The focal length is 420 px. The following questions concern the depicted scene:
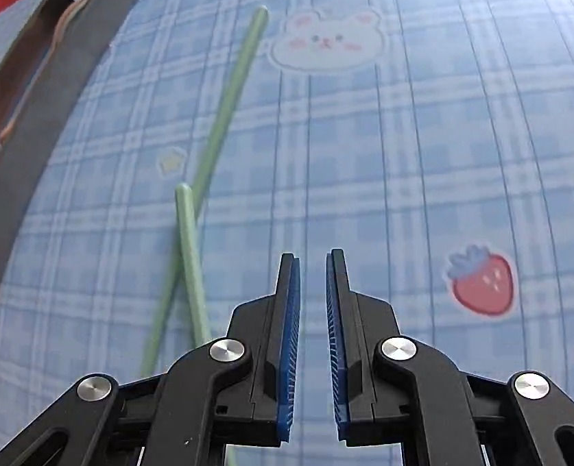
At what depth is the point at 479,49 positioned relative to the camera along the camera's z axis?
18.0 cm

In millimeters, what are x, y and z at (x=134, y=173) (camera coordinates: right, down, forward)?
(-87, -32, 229)

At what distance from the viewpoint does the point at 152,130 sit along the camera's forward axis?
0.771 feet

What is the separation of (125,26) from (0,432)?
0.312 meters

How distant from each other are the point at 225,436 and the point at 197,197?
0.493 ft

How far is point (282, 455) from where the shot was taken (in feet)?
0.509

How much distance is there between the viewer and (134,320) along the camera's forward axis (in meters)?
0.198

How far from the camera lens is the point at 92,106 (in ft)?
0.871

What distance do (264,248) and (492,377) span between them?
0.357 feet

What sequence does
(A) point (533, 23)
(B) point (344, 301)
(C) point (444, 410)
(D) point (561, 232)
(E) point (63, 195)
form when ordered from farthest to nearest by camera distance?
(E) point (63, 195)
(A) point (533, 23)
(D) point (561, 232)
(B) point (344, 301)
(C) point (444, 410)

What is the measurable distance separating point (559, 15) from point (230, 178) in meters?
0.195

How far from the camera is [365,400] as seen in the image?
7.4 centimetres

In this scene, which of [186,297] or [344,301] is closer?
[344,301]

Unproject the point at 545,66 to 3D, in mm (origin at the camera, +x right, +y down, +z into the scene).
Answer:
(124, -76, 164)

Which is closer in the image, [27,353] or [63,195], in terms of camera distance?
[27,353]

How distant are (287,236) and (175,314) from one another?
0.064m

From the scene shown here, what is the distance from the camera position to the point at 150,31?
0.894ft

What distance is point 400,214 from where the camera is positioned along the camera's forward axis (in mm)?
170

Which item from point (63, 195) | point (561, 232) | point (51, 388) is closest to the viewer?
point (561, 232)

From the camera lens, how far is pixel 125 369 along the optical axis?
19.1 centimetres

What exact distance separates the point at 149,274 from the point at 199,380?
13.8 centimetres

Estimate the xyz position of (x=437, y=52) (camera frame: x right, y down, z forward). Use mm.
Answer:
(75, -88, 187)

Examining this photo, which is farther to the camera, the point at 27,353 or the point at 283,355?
the point at 27,353
